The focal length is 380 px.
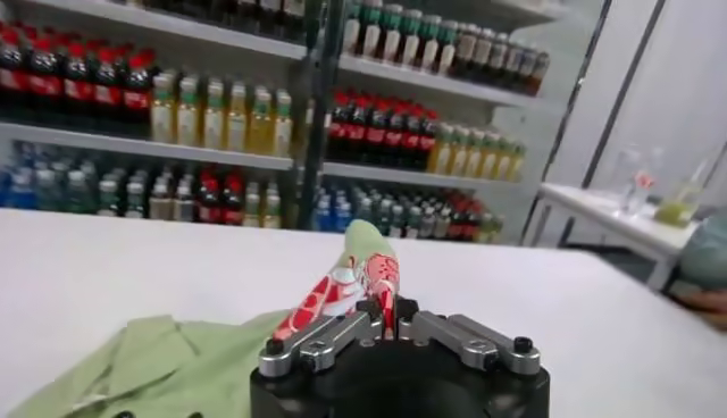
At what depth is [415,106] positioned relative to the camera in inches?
59.49

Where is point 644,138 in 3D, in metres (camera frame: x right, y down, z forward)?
(1.850, -0.506, 2.443)

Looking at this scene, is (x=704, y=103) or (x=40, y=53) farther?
(x=704, y=103)

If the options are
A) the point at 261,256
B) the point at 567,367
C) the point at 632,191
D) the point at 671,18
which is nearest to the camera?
the point at 567,367

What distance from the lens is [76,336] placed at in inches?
12.73

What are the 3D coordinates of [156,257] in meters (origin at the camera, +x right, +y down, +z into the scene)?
(-0.255, 0.052, 0.457)

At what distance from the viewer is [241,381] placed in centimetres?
30.9

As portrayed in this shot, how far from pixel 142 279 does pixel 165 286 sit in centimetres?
2.7

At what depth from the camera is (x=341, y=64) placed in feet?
3.975

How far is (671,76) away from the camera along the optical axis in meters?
2.292

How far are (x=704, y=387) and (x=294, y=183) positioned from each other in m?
1.066

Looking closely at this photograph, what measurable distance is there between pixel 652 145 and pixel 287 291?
2921 mm

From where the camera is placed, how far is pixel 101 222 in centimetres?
50.3

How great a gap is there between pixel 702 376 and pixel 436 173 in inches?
42.12

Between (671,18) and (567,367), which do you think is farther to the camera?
(671,18)

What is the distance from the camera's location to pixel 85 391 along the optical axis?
27.7 cm

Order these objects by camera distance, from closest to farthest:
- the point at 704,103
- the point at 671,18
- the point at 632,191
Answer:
the point at 632,191 → the point at 671,18 → the point at 704,103

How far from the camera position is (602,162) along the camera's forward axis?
2447 mm

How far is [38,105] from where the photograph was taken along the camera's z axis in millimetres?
1025

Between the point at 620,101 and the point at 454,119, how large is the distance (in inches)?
52.01

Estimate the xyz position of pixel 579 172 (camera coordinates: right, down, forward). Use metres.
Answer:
(1.418, -0.281, 2.443)

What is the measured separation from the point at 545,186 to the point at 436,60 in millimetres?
625

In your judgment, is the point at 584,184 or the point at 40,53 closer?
the point at 40,53
